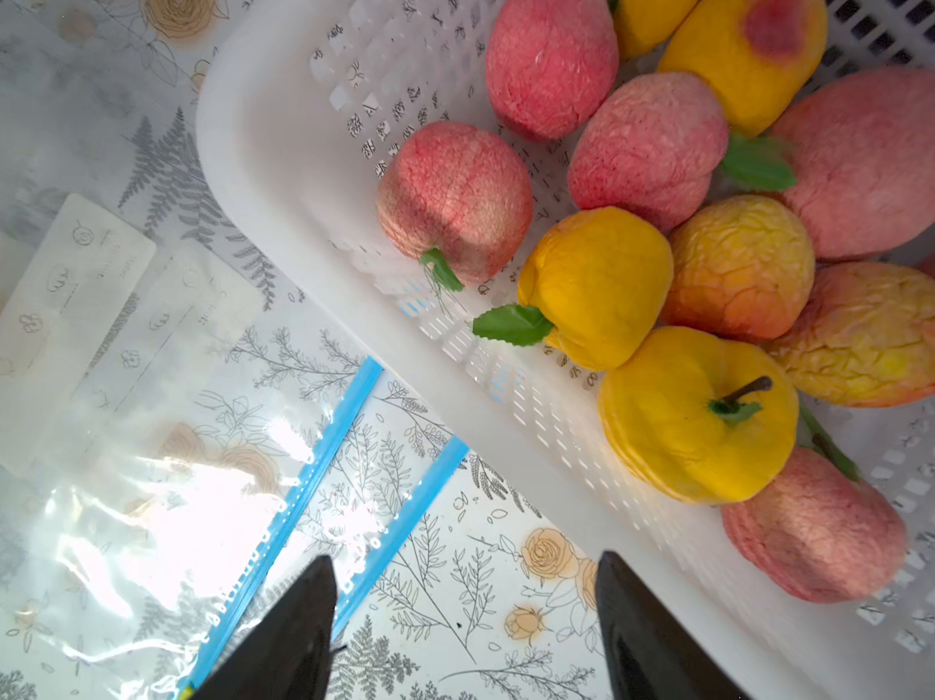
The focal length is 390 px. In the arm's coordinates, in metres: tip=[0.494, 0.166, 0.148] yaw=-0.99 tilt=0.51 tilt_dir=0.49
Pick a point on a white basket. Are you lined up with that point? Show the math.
White basket: pixel (319, 241)
Where the gripper would land: (451, 457)
Gap right in the image ≈ -0.045 m
Gap up in the image ≈ 0.083 m
Image right, in the arm's axes = (cos(yaw), sin(yaw)) = (cos(-0.99), sin(-0.99)) = (0.549, -0.836)
Image up, in the arm's axes = (-sin(yaw), cos(yaw)) = (0.836, 0.549)
Move = gap right × image right + gap up × image up = -0.045 × (0.549, -0.836) + 0.083 × (0.836, 0.549) = (0.045, 0.083) m
New position = tip + move = (0.494, 0.166) + (0.045, 0.083) = (0.539, 0.249) m
Length of the move = √(0.045² + 0.083²) = 0.094 m
Lined up (within 0.02 m)? 0.094 ≥ 0.02, so no
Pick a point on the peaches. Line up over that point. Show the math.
Peaches: pixel (600, 283)
Where the gripper would land: (451, 457)
Gap right in the image ≈ 0.054 m
Gap up in the image ≈ 0.079 m
Image right, in the arm's axes = (cos(yaw), sin(yaw)) = (cos(-0.99), sin(-0.99)) = (0.549, -0.836)
Image up, in the arm's axes = (-sin(yaw), cos(yaw)) = (0.836, 0.549)
Move = gap right × image right + gap up × image up = 0.054 × (0.549, -0.836) + 0.079 × (0.836, 0.549) = (0.096, -0.002) m
New position = tip + move = (0.494, 0.166) + (0.096, -0.002) = (0.590, 0.164) m
Length of the move = √(0.096² + (-0.002)²) = 0.096 m
Lined up before moving (within 0.02 m)? 0.096 ≥ 0.02, so no
